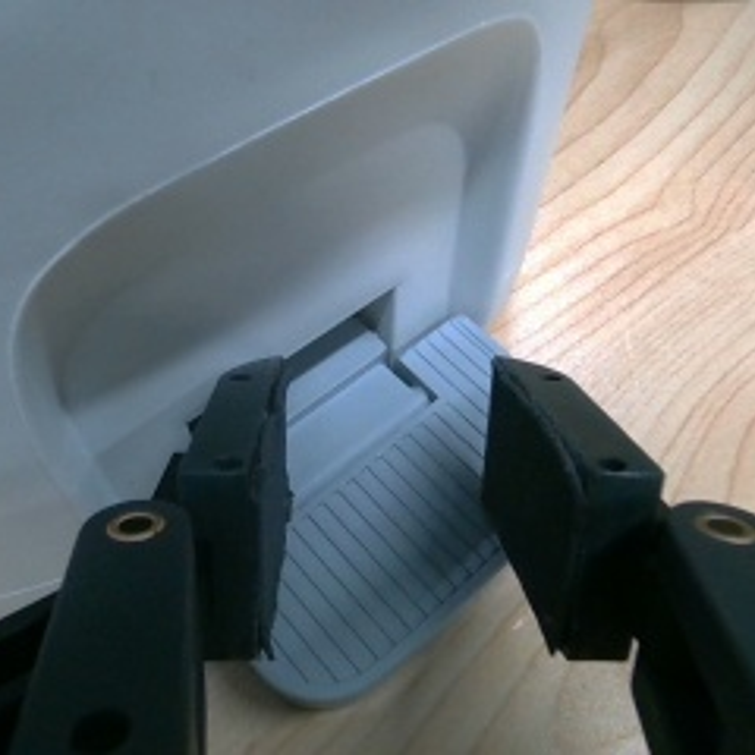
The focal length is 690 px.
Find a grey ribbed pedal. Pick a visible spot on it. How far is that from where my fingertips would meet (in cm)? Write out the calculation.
Where the fingertips would meet: at (379, 423), depth ≈ 11.4 cm
Grey ribbed pedal: at (391, 548), depth ≈ 9.6 cm
Ahead = object depth - fingertip depth = 9.6 - 11.4 = -1.8 cm
Right of the fingertips ≈ 0.0 cm
Down from the fingertips ≈ 1.7 cm
Distance = √(ahead² + right² + down²) = √((-1.8)² + 0.0² + 1.7²) = 2.5 cm
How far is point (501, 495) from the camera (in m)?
0.09
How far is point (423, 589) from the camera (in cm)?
9.4
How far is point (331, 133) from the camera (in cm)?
7.3
